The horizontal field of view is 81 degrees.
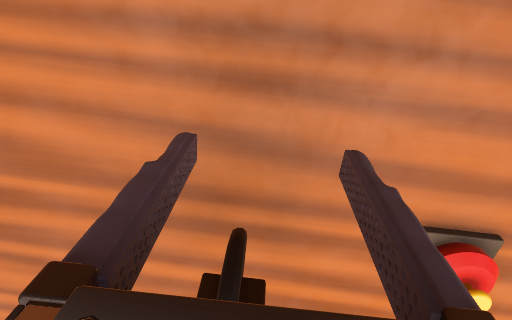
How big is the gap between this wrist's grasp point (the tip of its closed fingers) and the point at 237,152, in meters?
0.090

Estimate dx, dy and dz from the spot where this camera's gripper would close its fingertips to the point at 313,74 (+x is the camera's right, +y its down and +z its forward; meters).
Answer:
(0.035, -0.060, 0.052)

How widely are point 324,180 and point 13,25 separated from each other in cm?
26.6

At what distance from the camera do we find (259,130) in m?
0.244

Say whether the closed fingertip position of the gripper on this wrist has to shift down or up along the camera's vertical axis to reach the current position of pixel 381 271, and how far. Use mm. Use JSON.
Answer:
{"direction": "down", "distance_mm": 42}

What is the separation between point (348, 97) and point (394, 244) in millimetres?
151

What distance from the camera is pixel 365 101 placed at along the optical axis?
0.744 feet

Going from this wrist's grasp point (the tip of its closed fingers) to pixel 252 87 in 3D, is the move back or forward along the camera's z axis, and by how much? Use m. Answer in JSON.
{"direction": "forward", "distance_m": 0.059}

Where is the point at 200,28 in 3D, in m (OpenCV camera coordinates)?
(-0.039, -0.092, 0.209)

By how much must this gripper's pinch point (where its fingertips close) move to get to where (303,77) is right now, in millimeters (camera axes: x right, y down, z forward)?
(28, -58, 53)

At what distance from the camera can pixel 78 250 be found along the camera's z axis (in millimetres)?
81

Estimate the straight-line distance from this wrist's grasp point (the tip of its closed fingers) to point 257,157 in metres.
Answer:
0.088

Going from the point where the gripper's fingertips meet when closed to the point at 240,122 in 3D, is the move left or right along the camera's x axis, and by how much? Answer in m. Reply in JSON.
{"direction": "left", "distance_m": 0.020}

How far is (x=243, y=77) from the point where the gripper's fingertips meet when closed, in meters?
0.083

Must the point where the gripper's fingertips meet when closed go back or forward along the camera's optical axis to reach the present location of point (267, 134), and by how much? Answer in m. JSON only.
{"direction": "forward", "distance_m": 0.077}

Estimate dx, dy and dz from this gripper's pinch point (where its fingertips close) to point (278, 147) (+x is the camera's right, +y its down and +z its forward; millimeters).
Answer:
(11, -8, 82)

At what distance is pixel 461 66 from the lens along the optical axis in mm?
211

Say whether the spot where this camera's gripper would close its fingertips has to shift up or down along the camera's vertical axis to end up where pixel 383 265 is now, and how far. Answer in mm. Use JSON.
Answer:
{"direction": "down", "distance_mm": 39}

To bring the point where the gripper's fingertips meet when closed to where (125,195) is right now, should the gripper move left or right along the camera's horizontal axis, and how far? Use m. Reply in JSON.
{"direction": "left", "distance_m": 0.054}

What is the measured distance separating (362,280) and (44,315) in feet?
1.037
